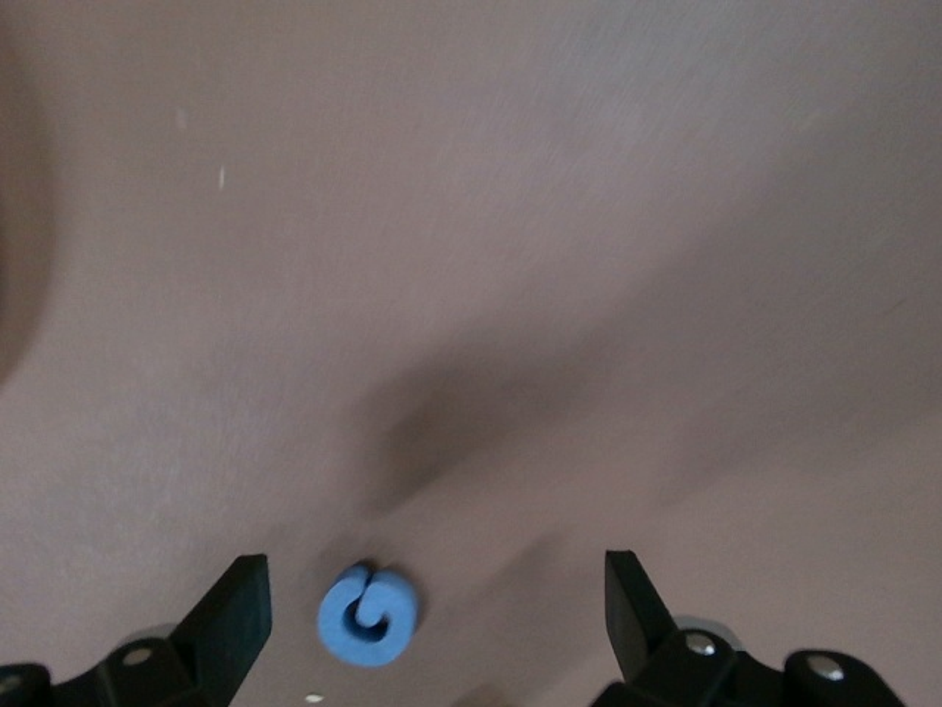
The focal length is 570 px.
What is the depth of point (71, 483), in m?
0.185
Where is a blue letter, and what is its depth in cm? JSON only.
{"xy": [370, 613], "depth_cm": 18.3}
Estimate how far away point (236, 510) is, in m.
0.186
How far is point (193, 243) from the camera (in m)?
0.173
